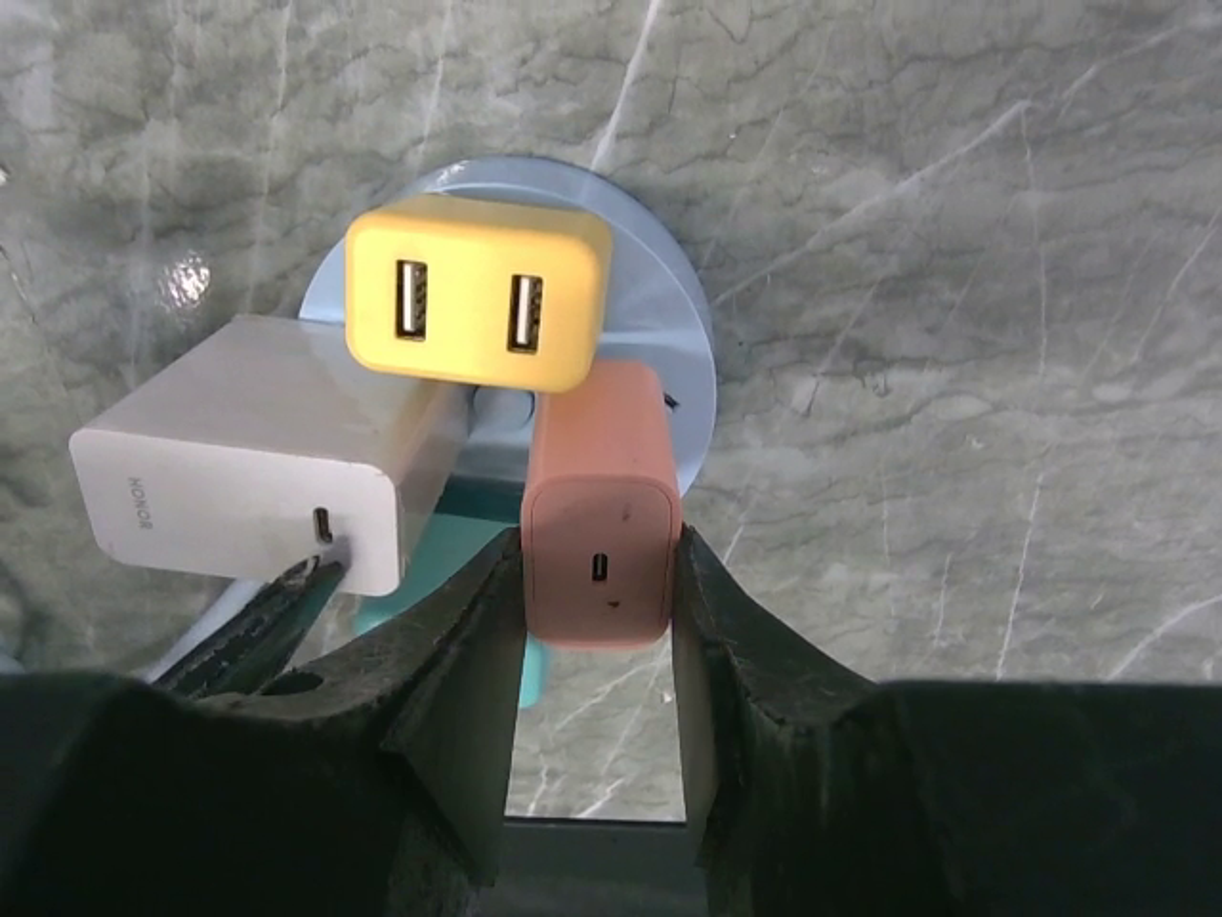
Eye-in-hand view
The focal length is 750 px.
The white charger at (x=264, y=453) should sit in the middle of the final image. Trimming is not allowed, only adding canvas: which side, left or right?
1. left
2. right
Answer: 1
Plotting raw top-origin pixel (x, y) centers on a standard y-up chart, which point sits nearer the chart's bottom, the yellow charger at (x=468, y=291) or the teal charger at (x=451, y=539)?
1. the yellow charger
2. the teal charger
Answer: 1
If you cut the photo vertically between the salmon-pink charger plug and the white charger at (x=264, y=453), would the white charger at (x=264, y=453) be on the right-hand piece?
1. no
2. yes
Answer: 1
